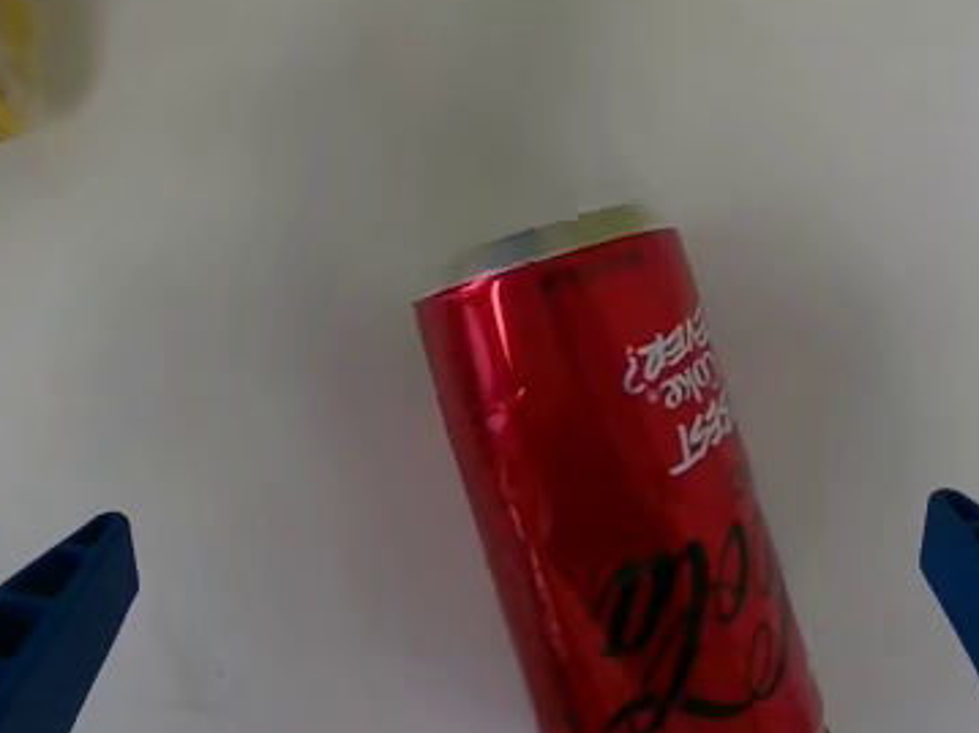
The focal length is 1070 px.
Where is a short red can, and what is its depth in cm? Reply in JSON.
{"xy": [623, 524], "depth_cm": 17.7}
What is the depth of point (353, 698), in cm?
21.6
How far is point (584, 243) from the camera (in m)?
0.182
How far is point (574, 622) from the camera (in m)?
0.178
